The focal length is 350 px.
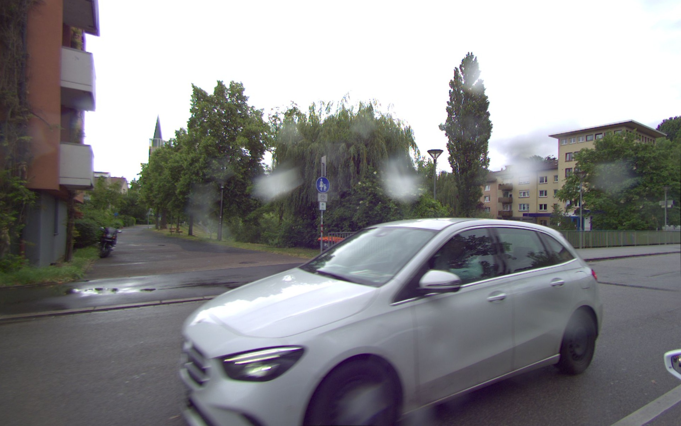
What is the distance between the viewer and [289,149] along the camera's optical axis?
18.4m

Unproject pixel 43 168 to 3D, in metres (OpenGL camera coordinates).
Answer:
(-8.42, 1.27, -9.82)

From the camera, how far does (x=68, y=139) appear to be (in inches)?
489

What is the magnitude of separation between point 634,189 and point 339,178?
169 feet

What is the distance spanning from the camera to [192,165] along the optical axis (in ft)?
92.6

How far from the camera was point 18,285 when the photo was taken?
8138 millimetres

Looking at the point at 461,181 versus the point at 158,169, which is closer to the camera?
the point at 158,169

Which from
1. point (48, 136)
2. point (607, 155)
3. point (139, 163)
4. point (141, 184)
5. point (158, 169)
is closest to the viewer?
point (48, 136)

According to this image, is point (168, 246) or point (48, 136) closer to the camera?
point (48, 136)

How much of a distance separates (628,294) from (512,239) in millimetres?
6007

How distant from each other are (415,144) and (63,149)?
50.9 feet

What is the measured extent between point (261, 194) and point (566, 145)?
59.9 meters

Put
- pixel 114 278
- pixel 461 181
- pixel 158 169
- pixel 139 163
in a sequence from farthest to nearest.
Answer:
pixel 461 181, pixel 139 163, pixel 158 169, pixel 114 278

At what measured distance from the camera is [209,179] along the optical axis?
32617 mm

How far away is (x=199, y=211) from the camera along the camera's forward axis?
4261cm

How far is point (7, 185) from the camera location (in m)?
9.33

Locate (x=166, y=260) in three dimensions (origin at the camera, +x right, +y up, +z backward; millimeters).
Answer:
(-6419, -1567, -12690)

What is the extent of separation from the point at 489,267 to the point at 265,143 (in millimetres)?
23837

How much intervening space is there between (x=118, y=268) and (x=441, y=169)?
229 feet

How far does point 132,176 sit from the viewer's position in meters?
61.0

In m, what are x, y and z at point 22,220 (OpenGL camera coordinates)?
(-9.00, -0.12, -9.81)

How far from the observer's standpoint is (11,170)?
9.39 m

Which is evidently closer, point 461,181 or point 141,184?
point 141,184
